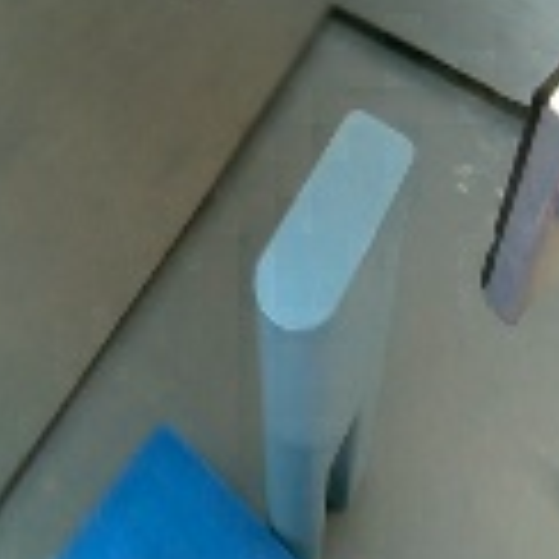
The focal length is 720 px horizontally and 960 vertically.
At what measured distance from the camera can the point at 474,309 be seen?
0.337 metres

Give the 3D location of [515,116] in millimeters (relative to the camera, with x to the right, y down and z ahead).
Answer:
(130, -67, 388)

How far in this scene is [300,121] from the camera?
0.388 meters

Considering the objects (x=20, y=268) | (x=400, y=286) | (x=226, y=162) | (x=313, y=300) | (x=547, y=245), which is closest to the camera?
(x=547, y=245)

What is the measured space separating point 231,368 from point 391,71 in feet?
0.546

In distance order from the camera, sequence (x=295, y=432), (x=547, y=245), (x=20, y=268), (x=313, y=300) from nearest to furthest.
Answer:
(x=547, y=245), (x=313, y=300), (x=295, y=432), (x=20, y=268)

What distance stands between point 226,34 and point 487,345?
175 millimetres

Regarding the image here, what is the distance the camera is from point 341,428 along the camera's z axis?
0.711 feet

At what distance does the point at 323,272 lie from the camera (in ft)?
0.541

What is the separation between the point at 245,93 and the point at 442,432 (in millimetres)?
164

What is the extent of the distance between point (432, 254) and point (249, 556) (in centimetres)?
16.0

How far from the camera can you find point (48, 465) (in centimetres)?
30.7

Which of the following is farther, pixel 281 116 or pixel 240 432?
pixel 281 116

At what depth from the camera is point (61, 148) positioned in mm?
312

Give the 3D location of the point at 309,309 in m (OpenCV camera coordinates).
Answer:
(0.007, 0.005, 0.161)

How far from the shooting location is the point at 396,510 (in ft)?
0.972

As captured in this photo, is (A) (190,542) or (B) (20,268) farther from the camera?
(B) (20,268)

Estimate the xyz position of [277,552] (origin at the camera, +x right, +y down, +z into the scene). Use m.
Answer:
(-0.001, 0.067, 0.239)

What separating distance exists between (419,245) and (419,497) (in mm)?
97

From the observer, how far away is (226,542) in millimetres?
241

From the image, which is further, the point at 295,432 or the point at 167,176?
the point at 167,176

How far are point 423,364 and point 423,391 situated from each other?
1.1cm

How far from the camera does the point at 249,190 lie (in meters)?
0.368
